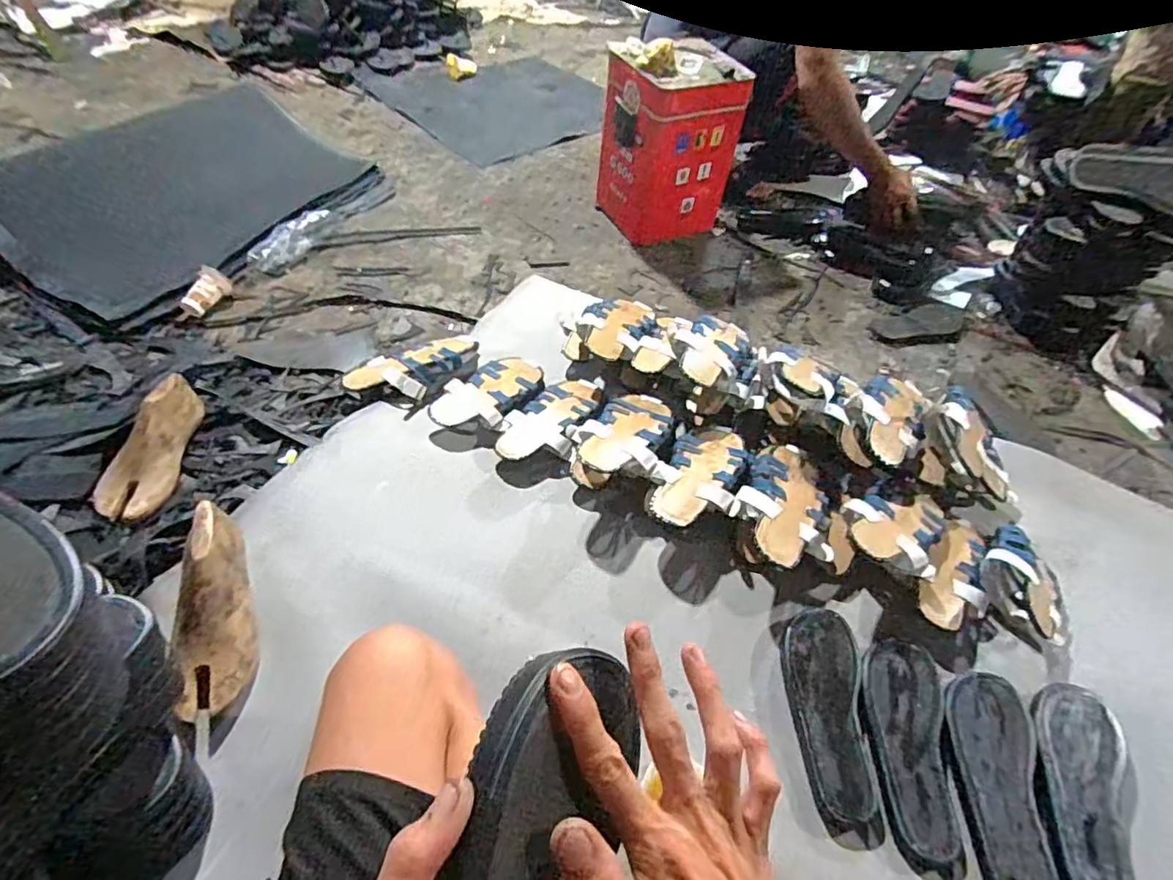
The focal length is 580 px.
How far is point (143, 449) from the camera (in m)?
0.76
